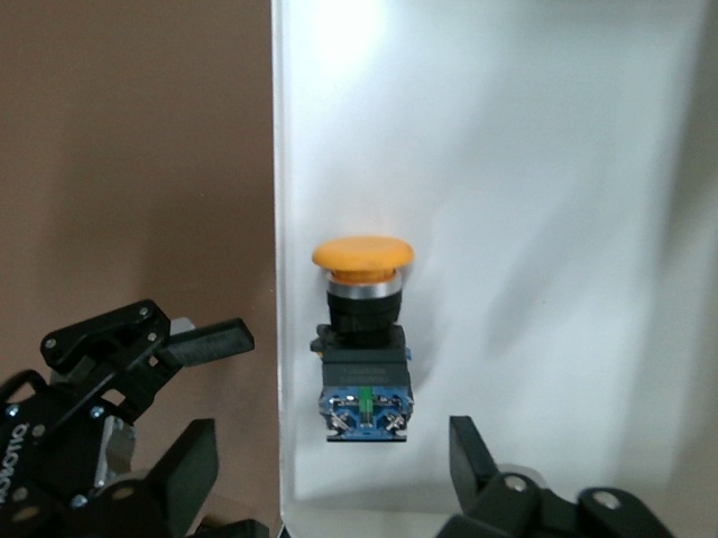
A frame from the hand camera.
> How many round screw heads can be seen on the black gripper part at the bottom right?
Two
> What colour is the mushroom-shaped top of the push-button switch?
Yellow-orange
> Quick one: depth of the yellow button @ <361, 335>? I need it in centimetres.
roughly 26.9 centimetres
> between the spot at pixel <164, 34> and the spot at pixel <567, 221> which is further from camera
the spot at pixel <164, 34>
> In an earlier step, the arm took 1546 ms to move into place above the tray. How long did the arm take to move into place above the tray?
The arm took 1546 ms to move into place above the tray.
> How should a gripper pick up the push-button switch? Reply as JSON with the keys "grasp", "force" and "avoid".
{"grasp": "close on the sides of the switch body", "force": "gentle but firm", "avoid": "pressing down on the mushroom-shaped top"}
